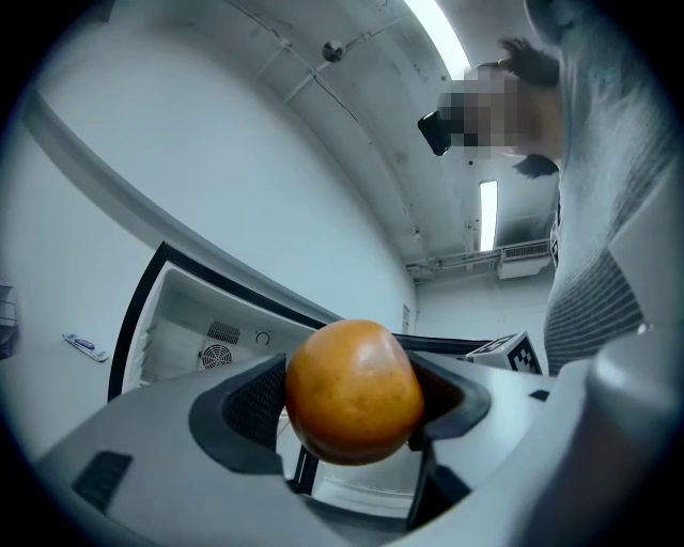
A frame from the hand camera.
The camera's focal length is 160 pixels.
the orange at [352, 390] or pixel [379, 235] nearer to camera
the orange at [352, 390]
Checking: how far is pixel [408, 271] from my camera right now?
approximately 307.2 cm
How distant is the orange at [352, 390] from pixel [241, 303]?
approximately 27.4 cm
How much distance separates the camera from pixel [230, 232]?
approximately 78.1 cm
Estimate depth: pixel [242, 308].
approximately 29.0 cm
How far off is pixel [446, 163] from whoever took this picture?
approximately 155.5 cm
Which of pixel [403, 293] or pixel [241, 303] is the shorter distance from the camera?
pixel [241, 303]
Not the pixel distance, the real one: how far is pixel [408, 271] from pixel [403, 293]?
approximately 61.9 cm
